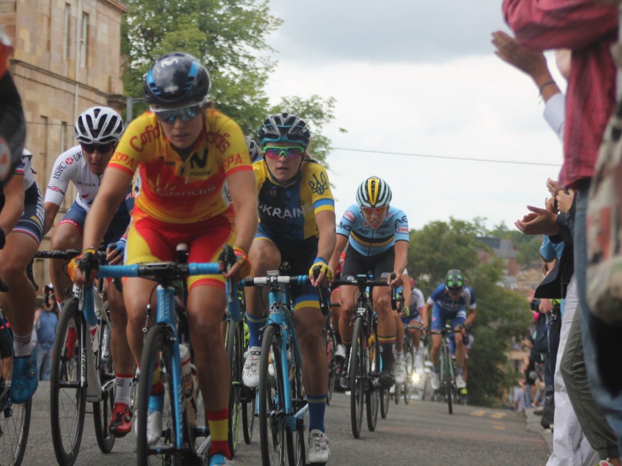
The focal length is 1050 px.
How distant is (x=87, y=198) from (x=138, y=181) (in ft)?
7.38

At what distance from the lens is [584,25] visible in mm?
2821

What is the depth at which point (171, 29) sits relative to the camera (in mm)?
46227

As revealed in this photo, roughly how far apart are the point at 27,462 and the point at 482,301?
73.7 m

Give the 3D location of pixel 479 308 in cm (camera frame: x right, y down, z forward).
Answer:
(1243, 557, 7748)

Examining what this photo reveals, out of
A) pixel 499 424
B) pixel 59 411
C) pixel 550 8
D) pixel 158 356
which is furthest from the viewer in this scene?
pixel 499 424

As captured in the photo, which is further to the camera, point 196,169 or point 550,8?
point 196,169

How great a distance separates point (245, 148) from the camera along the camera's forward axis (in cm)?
561

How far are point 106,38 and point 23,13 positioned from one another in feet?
21.2

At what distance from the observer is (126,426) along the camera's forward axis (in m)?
6.74

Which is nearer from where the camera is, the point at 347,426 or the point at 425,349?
the point at 347,426

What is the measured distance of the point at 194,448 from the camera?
5.05 metres

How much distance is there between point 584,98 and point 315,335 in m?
4.32

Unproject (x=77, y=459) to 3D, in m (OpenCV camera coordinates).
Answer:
(-1.55, 1.51, 6.97)

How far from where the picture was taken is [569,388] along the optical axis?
187 inches

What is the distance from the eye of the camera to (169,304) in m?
5.00

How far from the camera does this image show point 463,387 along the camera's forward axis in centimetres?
1911

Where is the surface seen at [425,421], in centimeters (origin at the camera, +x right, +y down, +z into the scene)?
(146, 241, 1342)

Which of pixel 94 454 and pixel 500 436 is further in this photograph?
pixel 500 436

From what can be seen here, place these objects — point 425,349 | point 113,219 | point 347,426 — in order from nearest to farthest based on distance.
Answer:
1. point 113,219
2. point 347,426
3. point 425,349

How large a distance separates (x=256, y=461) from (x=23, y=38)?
103 ft

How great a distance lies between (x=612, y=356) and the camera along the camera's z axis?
2474 millimetres

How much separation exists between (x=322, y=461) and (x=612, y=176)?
4776 mm
